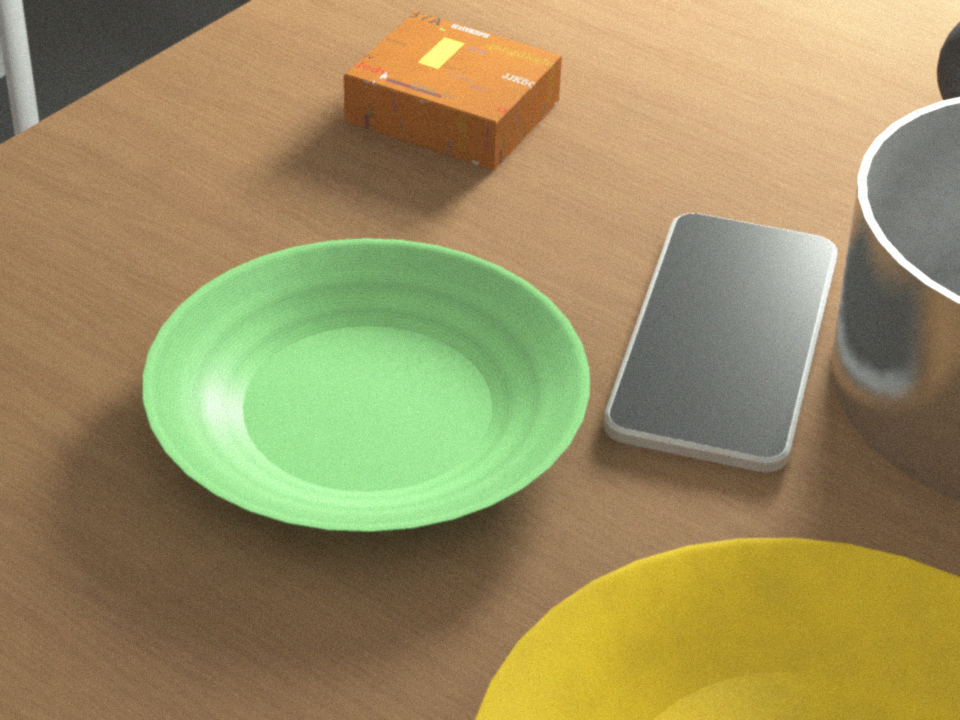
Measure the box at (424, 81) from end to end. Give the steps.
True span ≈ 9.6 cm
Edges: (359, 62), (543, 117)
Span in the image = √((543 − 359)² + (117 − 62)²) = 192 px
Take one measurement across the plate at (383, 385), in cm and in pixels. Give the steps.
True span ≈ 18.1 cm
Edges: (143, 385), (588, 385)
Span in the image = 588 − 143 = 445 px
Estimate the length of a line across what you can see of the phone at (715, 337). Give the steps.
True span ≈ 7.7 cm
Edges: (638, 319), (811, 361)
Span in the image = √((811 − 638)² + (361 − 319)²) = 178 px
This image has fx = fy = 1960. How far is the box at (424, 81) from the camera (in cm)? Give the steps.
Depth = focal length × true span / span in the image = 1960 × 9.6 / 192 = 98.0 cm
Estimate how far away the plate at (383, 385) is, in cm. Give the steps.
Depth = focal length × true span / span in the image = 1960 × 18.1 / 445 = 79.7 cm
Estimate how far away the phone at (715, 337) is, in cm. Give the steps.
Depth = focal length × true span / span in the image = 1960 × 7.7 / 178 = 84.8 cm
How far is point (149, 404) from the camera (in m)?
0.788
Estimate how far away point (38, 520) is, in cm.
76.8
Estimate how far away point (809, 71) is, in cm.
103.5
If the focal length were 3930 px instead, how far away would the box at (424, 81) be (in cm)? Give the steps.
Depth = focal length × true span / span in the image = 3930 × 9.6 / 192 = 196.5 cm
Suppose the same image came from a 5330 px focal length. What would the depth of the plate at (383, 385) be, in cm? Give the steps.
Depth = focal length × true span / span in the image = 5330 × 18.1 / 445 = 216.8 cm
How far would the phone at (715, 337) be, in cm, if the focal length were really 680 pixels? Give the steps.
Depth = focal length × true span / span in the image = 680 × 7.7 / 178 = 29.4 cm
